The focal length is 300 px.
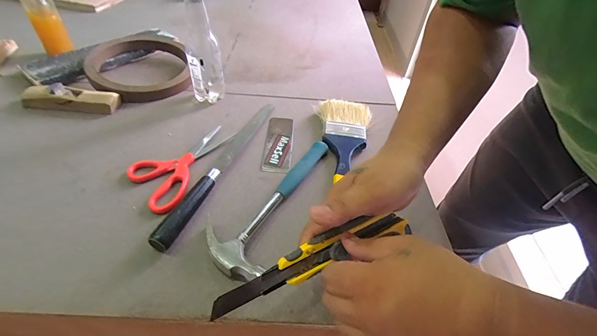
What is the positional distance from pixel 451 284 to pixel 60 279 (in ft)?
1.192

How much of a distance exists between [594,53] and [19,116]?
706 mm

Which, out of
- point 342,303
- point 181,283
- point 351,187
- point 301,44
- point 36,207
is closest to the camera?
point 342,303

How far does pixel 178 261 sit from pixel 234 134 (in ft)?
0.720

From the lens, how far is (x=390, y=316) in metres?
0.198

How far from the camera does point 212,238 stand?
334mm

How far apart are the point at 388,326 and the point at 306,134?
0.347 m

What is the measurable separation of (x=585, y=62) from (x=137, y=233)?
434 millimetres

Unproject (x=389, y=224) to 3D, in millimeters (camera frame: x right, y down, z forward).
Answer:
(95, 59, 309)

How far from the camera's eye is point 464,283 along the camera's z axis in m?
0.195

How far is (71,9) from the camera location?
807 mm

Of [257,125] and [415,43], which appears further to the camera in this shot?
[415,43]

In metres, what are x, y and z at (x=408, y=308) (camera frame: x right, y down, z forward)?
(0.072, 0.092, 0.194)

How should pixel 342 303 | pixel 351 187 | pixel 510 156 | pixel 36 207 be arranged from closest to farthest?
pixel 342 303 < pixel 351 187 < pixel 36 207 < pixel 510 156

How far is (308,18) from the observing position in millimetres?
877

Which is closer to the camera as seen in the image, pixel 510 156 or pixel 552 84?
pixel 552 84

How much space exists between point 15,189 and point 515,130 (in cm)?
71.7

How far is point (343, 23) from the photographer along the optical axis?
0.843 m

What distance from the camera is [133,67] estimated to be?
0.615 m

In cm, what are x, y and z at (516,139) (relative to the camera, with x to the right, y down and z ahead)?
(34.4, -4.5, 46.8)

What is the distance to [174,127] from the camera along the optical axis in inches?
19.67

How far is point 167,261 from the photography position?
0.331 metres

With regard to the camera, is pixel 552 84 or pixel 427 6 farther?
pixel 427 6
